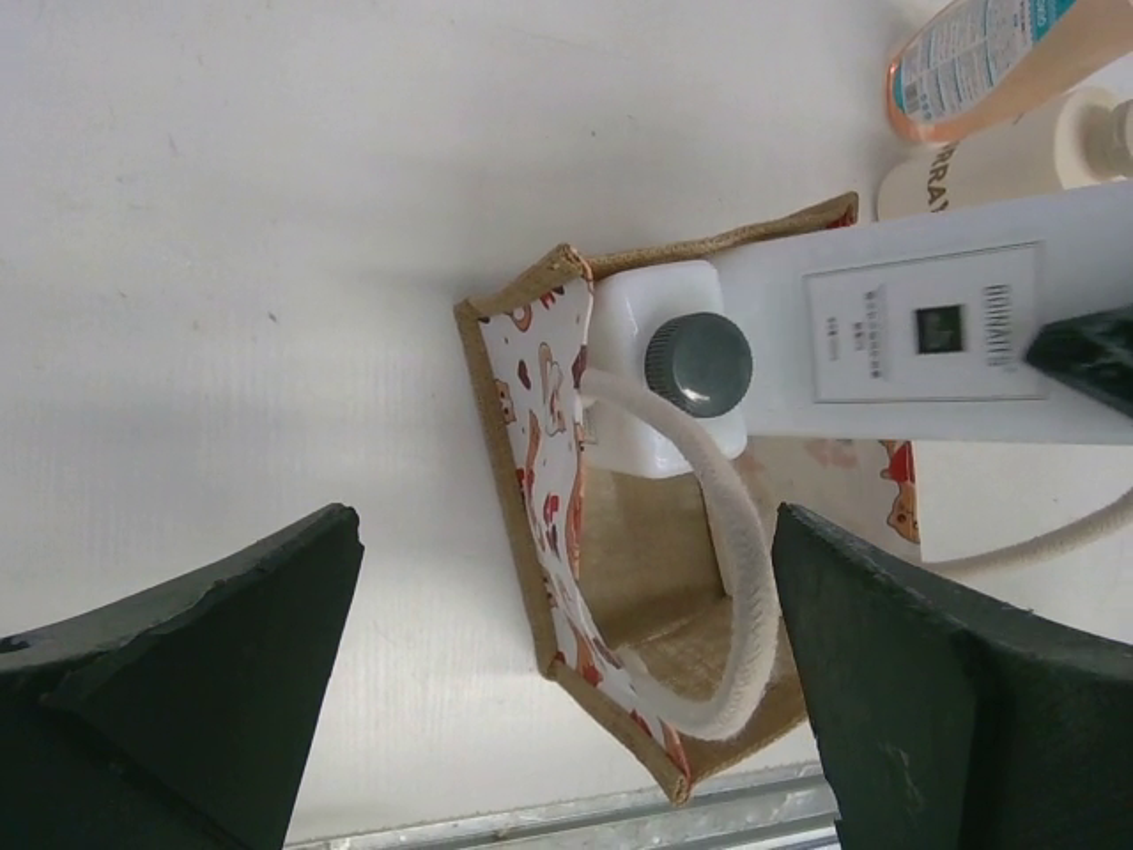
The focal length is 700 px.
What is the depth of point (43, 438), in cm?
31.5
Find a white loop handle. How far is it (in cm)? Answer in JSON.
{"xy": [717, 718], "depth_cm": 17.0}
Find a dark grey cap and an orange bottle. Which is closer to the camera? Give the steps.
Dark grey cap: pixel (698, 355), depth ≈ 22.8 cm
Orange bottle: pixel (988, 61), depth ≈ 40.8 cm
Comparison: 22.8 < 40.8
Closer: dark grey cap
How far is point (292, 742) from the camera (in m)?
0.11
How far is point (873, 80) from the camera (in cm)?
47.5
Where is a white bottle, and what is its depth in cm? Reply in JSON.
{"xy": [1071, 142], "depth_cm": 36.1}
